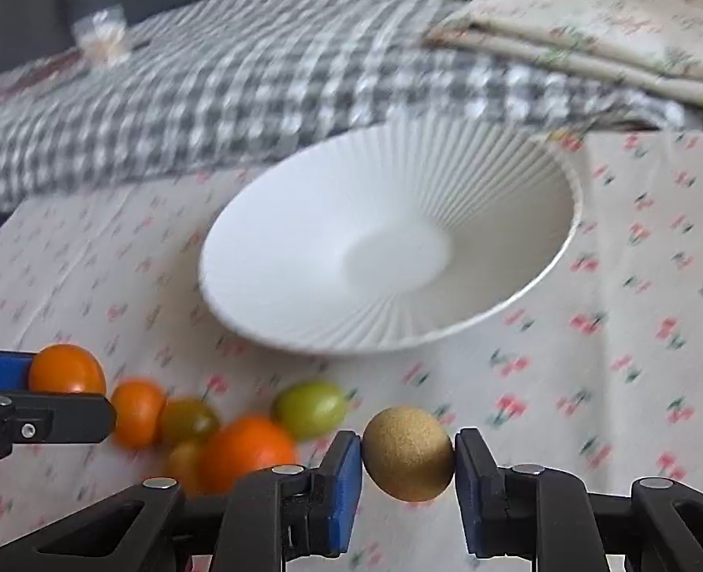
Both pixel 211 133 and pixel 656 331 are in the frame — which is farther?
pixel 211 133

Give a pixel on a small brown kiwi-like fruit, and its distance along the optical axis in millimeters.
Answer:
(409, 454), 130 millimeters

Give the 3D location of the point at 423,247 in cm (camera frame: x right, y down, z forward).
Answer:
(4.3, -2.3, 35.0)

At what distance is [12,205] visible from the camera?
610 mm

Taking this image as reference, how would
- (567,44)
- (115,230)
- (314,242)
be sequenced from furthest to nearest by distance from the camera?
(115,230)
(567,44)
(314,242)

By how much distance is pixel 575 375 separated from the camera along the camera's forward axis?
0.254m

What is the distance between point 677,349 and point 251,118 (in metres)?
0.384

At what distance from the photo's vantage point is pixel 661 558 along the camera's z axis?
0.065 metres

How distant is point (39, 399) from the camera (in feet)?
0.575

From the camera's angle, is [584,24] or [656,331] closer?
[656,331]

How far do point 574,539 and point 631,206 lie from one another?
0.311 meters

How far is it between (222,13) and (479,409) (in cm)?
76.9

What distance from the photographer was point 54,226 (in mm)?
528

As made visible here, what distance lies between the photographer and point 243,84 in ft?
1.671

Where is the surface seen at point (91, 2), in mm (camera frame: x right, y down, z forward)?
(-551, -581, 1032)

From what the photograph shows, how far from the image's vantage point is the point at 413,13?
0.577 metres

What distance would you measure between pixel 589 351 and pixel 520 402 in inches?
1.74

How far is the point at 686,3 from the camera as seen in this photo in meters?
0.434

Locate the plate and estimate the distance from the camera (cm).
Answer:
[284,326], 28.8 cm
